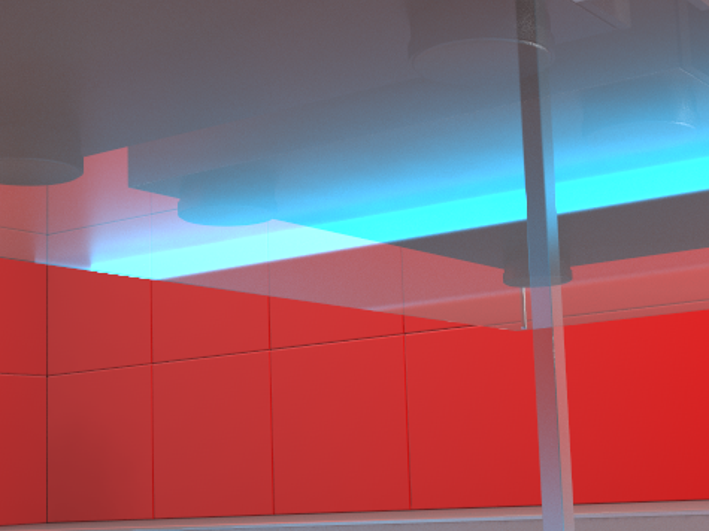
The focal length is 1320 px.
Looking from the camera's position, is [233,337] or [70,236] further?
[233,337]

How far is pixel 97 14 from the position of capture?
0.43 metres

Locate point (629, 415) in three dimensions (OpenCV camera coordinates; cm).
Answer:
(70, 39, 334)

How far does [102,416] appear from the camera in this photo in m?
4.50

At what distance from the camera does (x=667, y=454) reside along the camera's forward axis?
327 cm

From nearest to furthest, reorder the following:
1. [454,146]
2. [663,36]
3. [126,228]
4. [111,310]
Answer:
[663,36] < [454,146] < [126,228] < [111,310]

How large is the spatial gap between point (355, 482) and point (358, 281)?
9.58 feet

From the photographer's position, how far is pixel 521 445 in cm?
352

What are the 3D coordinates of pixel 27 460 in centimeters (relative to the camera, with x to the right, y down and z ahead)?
(-109, 66, 457)

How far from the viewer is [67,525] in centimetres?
397

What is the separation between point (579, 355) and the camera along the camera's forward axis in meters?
3.45

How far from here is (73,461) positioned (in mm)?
4557

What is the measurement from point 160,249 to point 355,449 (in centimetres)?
307

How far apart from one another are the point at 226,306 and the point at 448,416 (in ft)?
2.97

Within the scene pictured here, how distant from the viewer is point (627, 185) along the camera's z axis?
0.69 m

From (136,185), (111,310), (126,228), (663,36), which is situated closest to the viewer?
(663,36)

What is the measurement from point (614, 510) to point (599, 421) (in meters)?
0.73

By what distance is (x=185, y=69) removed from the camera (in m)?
0.48

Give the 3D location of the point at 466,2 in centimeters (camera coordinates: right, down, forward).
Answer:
(4, -8, 42)

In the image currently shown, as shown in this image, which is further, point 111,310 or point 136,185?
point 111,310

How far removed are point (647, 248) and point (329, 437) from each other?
309 centimetres

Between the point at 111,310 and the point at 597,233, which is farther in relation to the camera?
the point at 111,310

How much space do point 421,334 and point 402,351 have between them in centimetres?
8
